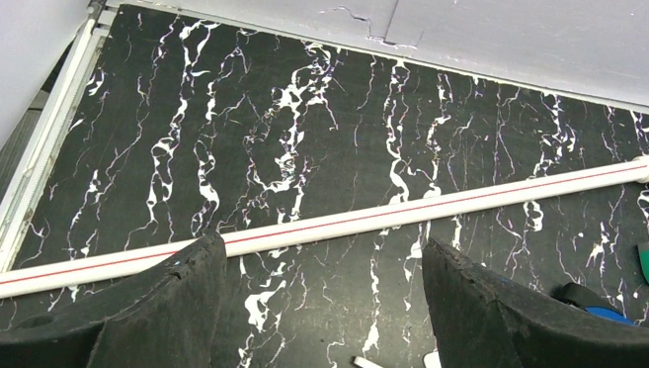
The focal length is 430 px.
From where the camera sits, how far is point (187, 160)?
0.494 meters

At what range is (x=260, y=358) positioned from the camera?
1.407ft

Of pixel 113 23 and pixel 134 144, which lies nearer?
pixel 134 144

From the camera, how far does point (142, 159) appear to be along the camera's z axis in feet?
1.607

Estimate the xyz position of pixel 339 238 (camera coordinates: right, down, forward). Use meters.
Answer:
(0.017, 0.062, 0.480)

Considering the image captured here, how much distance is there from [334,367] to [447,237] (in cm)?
19.3

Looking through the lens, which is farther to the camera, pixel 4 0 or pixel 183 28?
pixel 183 28

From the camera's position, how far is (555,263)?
0.494m

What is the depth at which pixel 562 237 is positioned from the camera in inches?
19.93

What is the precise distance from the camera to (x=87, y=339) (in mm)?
65

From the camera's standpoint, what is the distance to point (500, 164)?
533mm

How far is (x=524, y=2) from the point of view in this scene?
1.576 ft

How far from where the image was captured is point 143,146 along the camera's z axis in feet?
1.625

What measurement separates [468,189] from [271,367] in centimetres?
30.4

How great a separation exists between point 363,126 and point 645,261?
1.228ft

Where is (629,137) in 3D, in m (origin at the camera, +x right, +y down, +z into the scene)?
(0.412, -0.063, 0.567)

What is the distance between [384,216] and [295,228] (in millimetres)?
99

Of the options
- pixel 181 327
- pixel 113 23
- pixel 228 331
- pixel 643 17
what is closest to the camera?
pixel 181 327

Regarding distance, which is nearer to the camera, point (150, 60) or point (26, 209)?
point (26, 209)

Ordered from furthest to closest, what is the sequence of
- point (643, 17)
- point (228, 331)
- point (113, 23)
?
point (113, 23) → point (643, 17) → point (228, 331)

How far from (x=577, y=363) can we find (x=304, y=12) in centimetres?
55.4

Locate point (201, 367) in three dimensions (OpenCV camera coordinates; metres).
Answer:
(-0.035, 0.052, 0.120)

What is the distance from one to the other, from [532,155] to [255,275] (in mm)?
376
